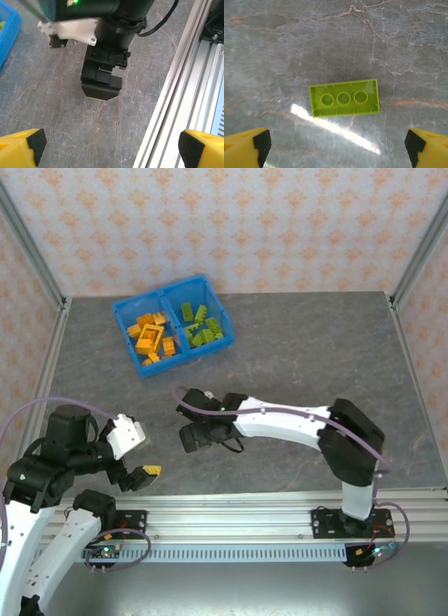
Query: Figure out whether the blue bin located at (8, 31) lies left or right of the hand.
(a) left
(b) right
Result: a
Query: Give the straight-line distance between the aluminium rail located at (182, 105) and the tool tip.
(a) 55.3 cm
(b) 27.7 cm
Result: b
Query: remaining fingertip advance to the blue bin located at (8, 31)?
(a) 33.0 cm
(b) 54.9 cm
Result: a
